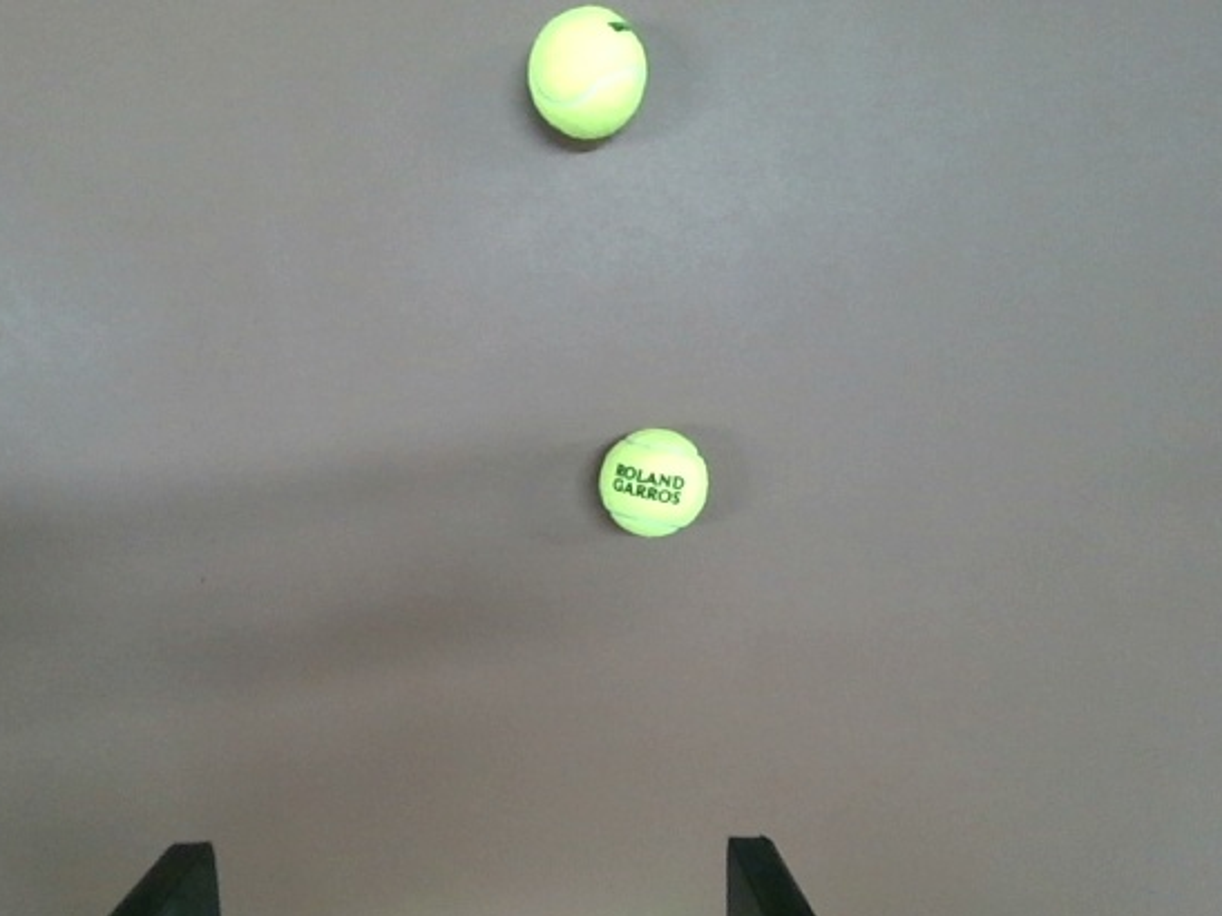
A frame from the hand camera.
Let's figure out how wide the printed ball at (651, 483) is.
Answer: Just about 69mm.
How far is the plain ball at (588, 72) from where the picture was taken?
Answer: It's 477mm away.
